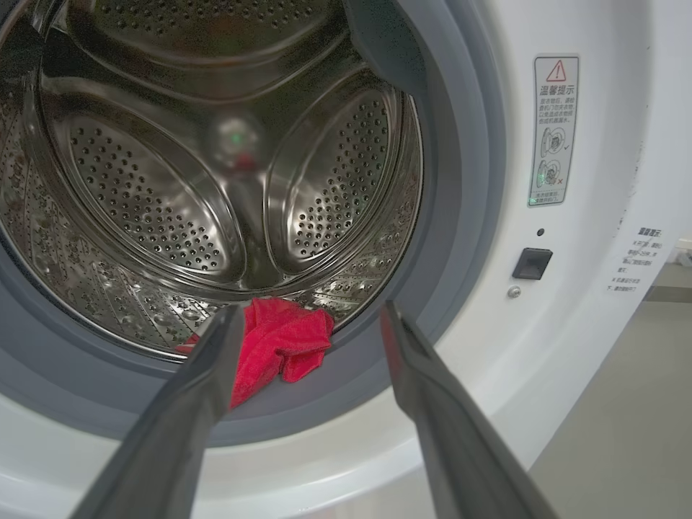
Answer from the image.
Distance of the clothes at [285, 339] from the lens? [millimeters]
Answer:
Its depth is about 272 mm.
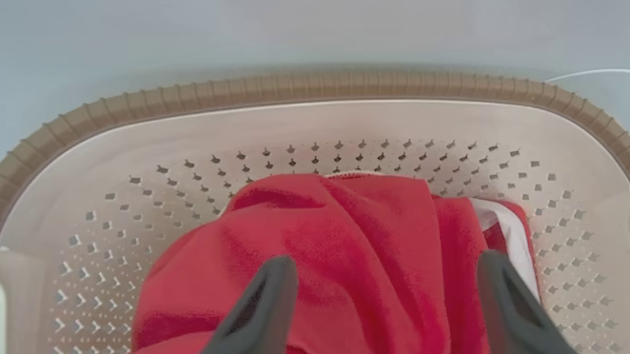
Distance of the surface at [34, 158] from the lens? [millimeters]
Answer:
Its depth is about 193 mm.
